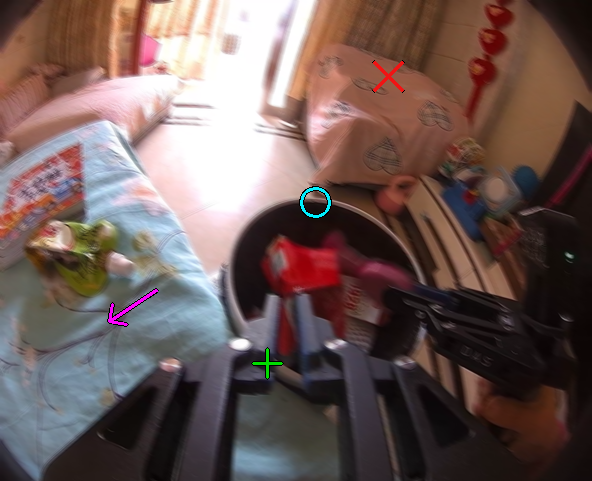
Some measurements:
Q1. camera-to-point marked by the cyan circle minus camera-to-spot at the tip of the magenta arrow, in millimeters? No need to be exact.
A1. 117

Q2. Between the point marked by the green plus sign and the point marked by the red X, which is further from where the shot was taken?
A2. point marked by the red X

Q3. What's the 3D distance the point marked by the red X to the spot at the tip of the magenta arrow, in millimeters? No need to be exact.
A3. 1638

